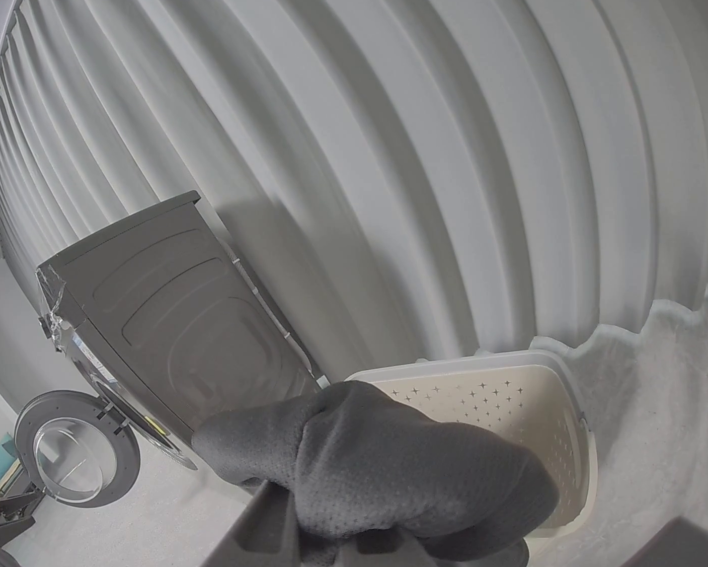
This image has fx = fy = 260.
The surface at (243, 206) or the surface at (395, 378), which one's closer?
surface at (395, 378)
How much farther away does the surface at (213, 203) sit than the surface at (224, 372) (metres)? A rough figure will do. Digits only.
0.17
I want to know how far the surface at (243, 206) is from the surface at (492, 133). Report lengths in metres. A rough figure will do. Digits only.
0.66
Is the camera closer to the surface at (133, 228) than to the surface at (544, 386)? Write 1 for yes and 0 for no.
0
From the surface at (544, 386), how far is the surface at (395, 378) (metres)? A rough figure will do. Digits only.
0.24
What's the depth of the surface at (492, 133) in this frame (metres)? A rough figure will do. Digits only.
0.52
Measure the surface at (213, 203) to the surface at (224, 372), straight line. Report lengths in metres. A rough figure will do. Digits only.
0.48
